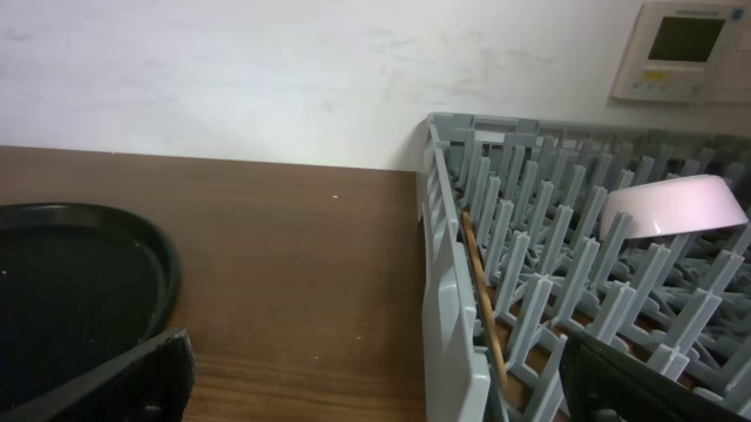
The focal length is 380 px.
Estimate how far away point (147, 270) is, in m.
0.374
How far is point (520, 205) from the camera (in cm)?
45.6
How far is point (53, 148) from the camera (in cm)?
63.6
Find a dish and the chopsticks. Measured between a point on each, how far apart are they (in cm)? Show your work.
Dish: pixel (674, 205), depth: about 33.2 cm
Chopsticks: pixel (481, 281), depth: about 35.0 cm
Gap in the image plane: about 17.9 cm
Depth gap = 35.0 - 33.2 = 1.8 cm
Straight-line distance = sqrt(gap in the image plane^2 + depth gap^2) = sqrt(17.9^2 + 1.8^2) = 18.0 cm
